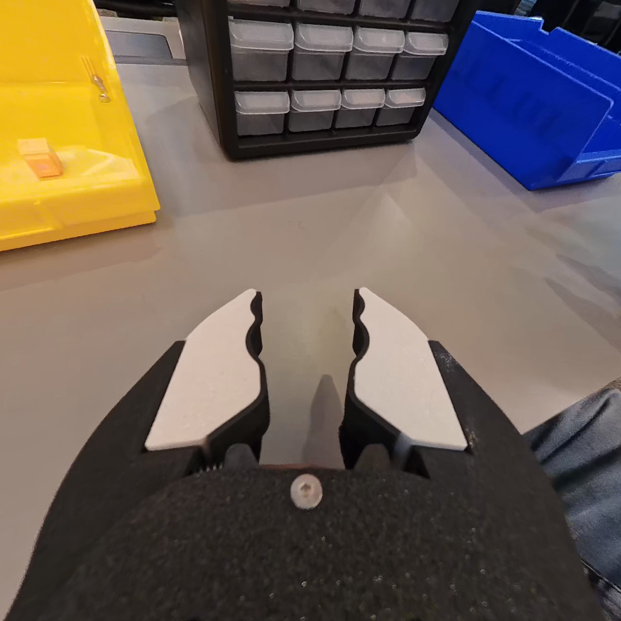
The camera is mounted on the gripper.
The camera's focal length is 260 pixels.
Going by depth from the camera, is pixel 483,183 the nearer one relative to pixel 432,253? no
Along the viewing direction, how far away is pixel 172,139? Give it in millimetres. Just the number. 288
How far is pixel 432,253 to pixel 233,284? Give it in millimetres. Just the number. 192
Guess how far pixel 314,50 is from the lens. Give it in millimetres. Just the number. 230
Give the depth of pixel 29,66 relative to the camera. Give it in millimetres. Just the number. 285
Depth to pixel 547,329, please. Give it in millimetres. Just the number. 228
